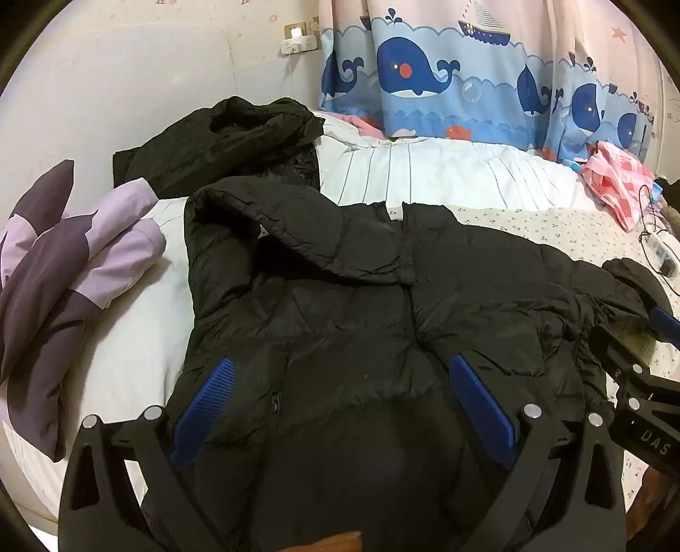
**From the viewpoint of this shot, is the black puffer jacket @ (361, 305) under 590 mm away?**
Yes

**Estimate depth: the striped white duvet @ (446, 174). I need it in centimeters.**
The camera is 59.2 cm from the striped white duvet @ (446, 174).

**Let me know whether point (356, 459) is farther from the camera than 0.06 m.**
Yes

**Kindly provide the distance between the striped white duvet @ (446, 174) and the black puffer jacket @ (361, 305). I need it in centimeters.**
Somewhere around 50.4 cm.

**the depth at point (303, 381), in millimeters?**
194 mm from the camera.

